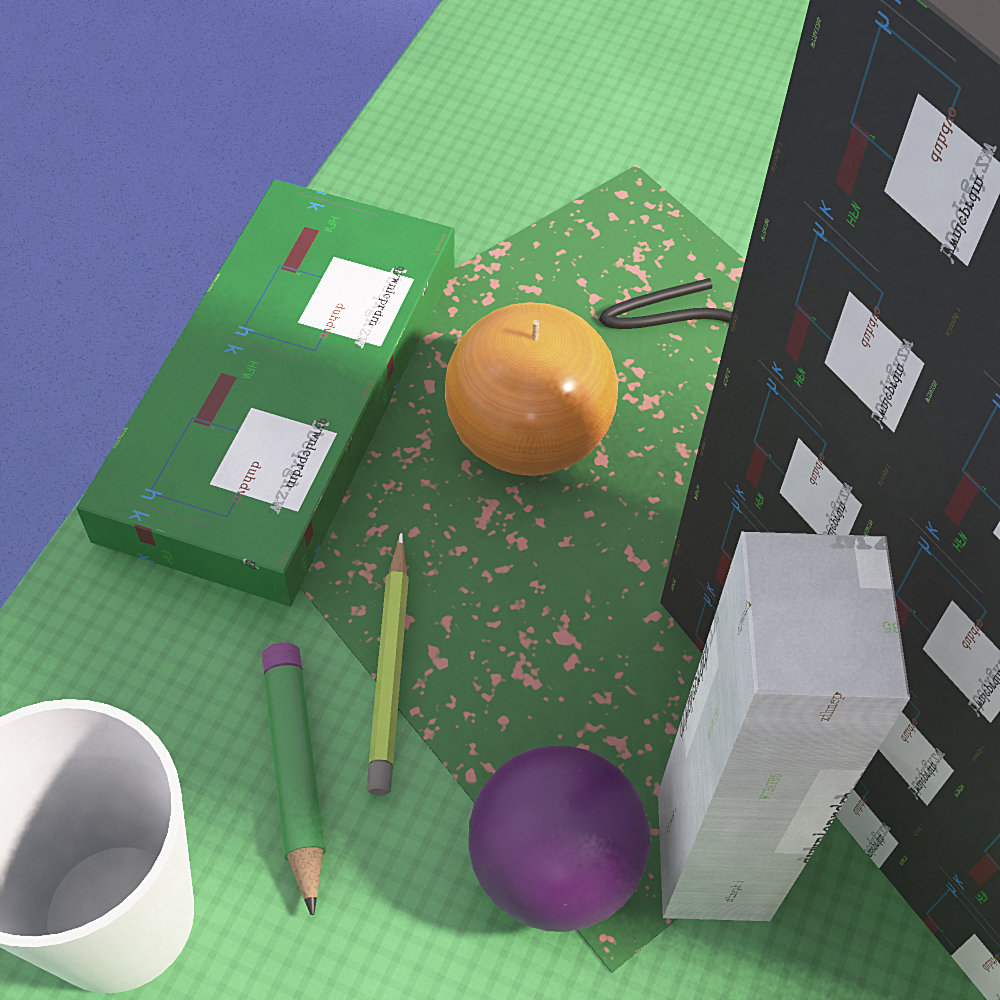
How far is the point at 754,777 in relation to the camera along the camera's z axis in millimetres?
405

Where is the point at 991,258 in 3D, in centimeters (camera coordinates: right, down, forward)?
(11.3, -5.5, 32.8)

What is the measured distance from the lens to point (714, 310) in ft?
2.197

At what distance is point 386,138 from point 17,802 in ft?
1.314

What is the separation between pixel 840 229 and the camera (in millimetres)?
370

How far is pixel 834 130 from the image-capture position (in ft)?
1.161

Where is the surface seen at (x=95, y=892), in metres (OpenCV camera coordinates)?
(-0.146, 0.142, 0.517)

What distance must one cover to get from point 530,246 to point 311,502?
7.63 inches

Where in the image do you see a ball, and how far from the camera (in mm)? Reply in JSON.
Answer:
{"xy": [559, 838], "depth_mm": 471}

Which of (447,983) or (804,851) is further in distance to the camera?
(447,983)

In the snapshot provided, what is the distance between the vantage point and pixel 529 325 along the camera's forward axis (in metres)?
0.582

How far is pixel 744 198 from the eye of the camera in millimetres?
719

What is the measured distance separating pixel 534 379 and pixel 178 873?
235mm

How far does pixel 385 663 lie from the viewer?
56.3 centimetres

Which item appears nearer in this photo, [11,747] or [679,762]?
[11,747]

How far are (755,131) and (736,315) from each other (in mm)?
345

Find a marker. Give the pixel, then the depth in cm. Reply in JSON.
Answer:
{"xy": [294, 767], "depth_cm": 53.3}

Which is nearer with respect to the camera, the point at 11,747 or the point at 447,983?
the point at 11,747

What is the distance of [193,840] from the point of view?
532 millimetres
